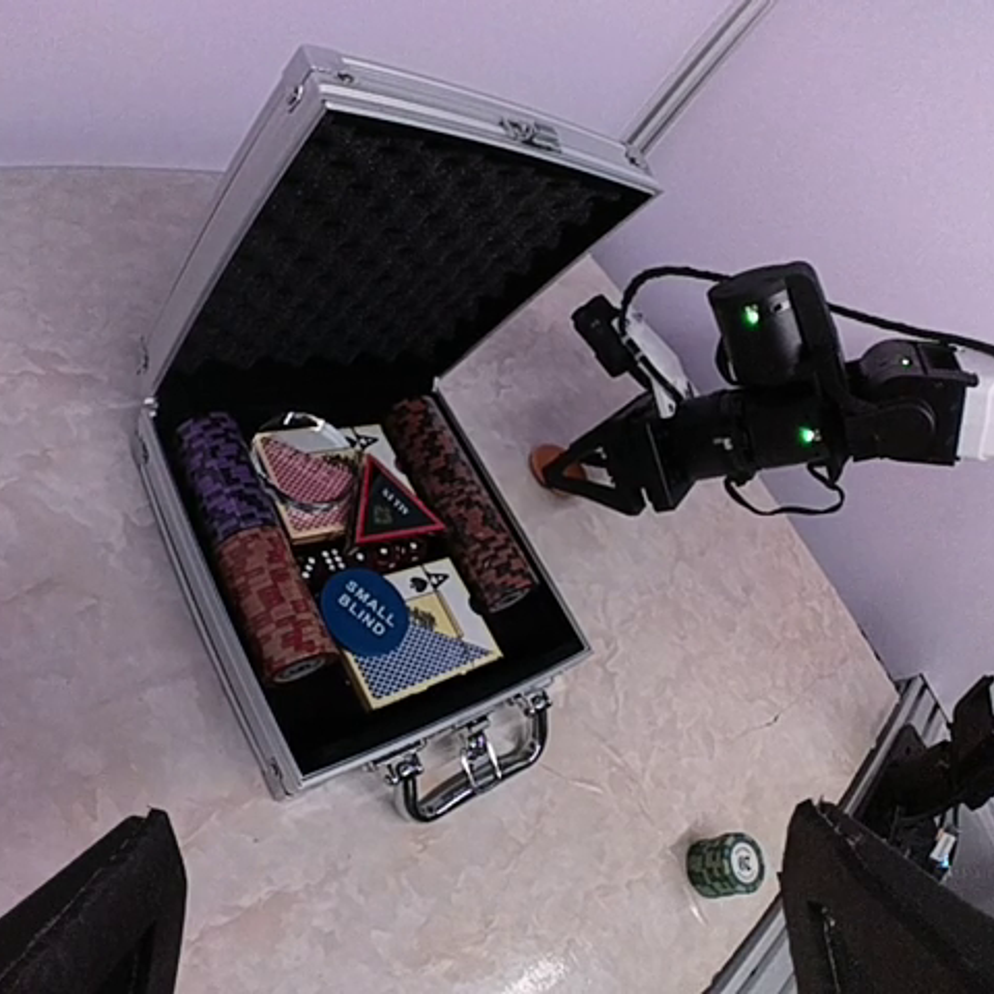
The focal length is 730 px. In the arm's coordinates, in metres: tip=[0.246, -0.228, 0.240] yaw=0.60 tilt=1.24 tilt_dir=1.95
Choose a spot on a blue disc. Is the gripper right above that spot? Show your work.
Blue disc: at (365, 611)
Where the gripper would land: (179, 951)
Error right in the picture ≈ 0.061 m
Error up in the picture ≈ 0.173 m
Picture right, in the arm's axes = (cos(yaw), sin(yaw)) = (cos(0.60), sin(0.60)) = (0.825, 0.565)
Picture up, in the arm's axes = (-sin(yaw), cos(yaw)) = (-0.565, 0.825)
Move = error right × picture right + error up × picture up = 0.061 × (0.825, 0.565) + 0.173 × (-0.565, 0.825) = (-0.047, 0.177) m
Goal = tip + move = (0.246, -0.228) + (-0.047, 0.177) = (0.199, -0.051) m
Length of the move = √((-0.047)² + 0.177²) = 0.183 m
Lined up (within 0.02 m)? 0.183 ≥ 0.02, so no
